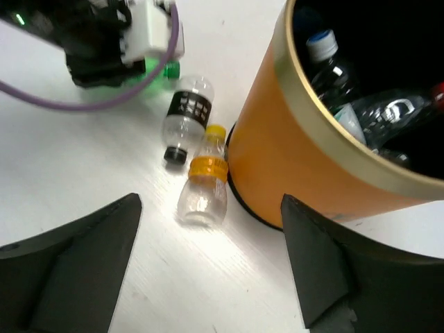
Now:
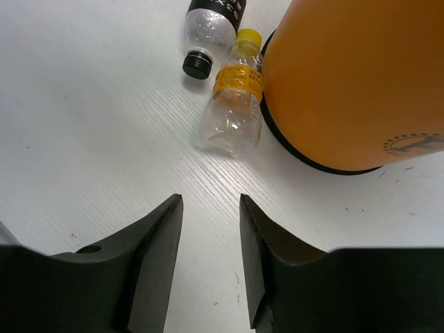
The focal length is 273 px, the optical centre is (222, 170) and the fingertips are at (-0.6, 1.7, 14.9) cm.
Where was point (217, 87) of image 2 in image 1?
[190, 173]
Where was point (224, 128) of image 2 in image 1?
[196, 208]
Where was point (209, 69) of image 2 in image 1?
[184, 158]
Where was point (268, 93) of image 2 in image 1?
[233, 172]
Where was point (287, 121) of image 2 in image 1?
[248, 194]
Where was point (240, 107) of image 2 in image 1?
[208, 190]
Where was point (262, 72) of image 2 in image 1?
[226, 157]
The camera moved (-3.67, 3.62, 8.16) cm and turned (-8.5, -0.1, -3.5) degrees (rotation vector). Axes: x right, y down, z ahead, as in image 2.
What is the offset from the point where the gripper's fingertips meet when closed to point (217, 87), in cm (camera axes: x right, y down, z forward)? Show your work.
In image 1: (190, 173)
Lens distortion: small
Corrected for the turn = (190, 173) rotated by (8.5, 0.1, 3.5) degrees = (191, 130)
Shift in y = 130 − 87 = 43 px
Pixels from centre = 130 − 170 = -40 px
Depth = (focal length × move down − pixels from centre × move ahead) / shift = (273 × 3.62 − (-40) × 8.16) / 43 = (988.26 − (-326.4)) / 43 = 1314.66 / 43 = 30.6 cm
Right of the camera = (x − centre x) × depth / focal length = (217 − 222) × 30.6 / 273 = -0.6 cm
Down from the camera = (y − centre y) × depth / focal length = (87 − 170) × 30.6 / 273 = -9.3 cm
From the fingertips = (right, down, depth) − fingertips = (-0.6, -9.3, 30.6) − (-0.6, 1.7, 14.9) = (0.0, -11.0, 15.7) cm
Would the fingertips close on that exact spot? no
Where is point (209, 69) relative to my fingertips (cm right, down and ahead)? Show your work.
In image 1: (184, 158)
Lens distortion: small
Corrected for the turn = (184, 158) rotated by (8.5, 0.1, 3.5) degrees = (186, 115)
Shift in y = 115 − 69 = 46 px
Pixels from centre = 115 − 170 = -55 px
Depth = (focal length × move down − pixels from centre × move ahead) / shift = (273 × 3.62 − (-55) × 8.16) / 46 = (988.26 − (-448.8)) / 46 = 1437.06 / 46 = 31.2 cm
Right of the camera = (x − centre x) × depth / focal length = (209 − 222) × 31.2 / 273 = -1.5 cm
Down from the camera = (y − centre y) × depth / focal length = (69 − 170) × 31.2 / 273 = -11.5 cm
From the fingertips = (right, down, depth) − fingertips = (-1.5, -11.5, 31.2) − (-0.6, 1.7, 14.9) = (-0.9, -13.2, 16.3) cm
Would the fingertips close on that exact spot? no
